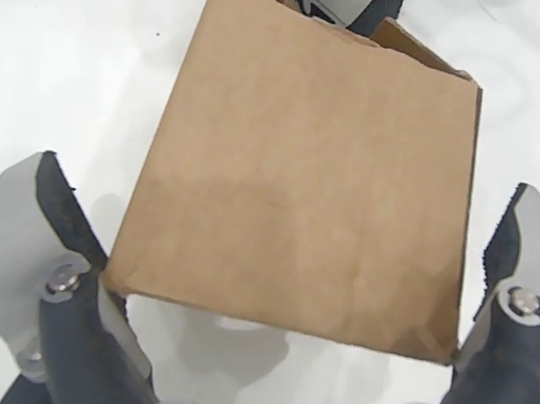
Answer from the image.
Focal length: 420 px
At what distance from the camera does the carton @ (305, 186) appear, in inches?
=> 3.9 inches or so.
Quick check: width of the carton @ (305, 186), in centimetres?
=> I'd say 8.2 centimetres.
